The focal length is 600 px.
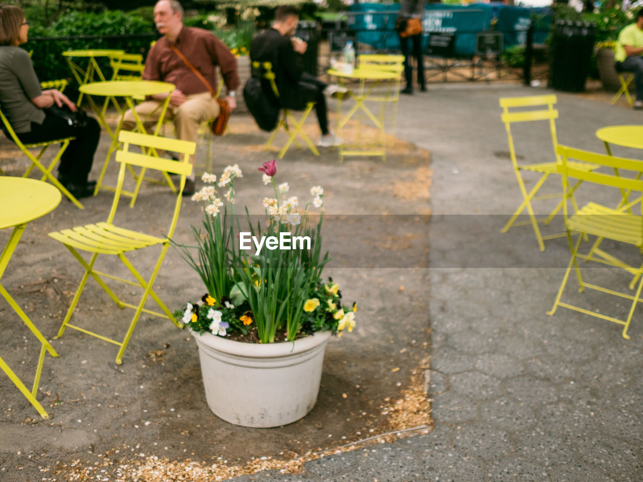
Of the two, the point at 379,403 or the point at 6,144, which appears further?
the point at 6,144

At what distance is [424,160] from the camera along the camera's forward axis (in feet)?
24.0

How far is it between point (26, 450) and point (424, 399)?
6.15 feet

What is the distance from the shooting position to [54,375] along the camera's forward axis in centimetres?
318

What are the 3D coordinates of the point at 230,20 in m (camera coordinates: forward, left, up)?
(17.15, 2.58, 6.26)

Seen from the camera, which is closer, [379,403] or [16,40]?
[379,403]

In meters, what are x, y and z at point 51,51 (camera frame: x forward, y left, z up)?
(9.01, 4.00, 2.82)

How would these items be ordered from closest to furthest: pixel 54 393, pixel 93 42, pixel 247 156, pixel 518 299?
pixel 54 393
pixel 518 299
pixel 247 156
pixel 93 42

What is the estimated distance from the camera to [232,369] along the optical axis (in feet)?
8.93

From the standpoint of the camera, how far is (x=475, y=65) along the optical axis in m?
13.3

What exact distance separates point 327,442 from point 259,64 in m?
4.79

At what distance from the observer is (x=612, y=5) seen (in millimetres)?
16145

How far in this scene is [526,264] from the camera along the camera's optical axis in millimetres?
4578

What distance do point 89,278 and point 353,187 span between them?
2899mm

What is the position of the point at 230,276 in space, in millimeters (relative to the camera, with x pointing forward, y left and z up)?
(2896, 436, -168)

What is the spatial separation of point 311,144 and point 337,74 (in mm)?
894

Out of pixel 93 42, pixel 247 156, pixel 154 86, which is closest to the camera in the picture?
pixel 154 86

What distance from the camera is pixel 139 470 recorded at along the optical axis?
8.40 feet

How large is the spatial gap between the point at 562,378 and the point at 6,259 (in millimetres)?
2852

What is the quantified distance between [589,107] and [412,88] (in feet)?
10.7

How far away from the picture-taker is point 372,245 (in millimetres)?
4932

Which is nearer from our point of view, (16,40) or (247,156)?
(16,40)

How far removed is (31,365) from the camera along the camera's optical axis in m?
3.26
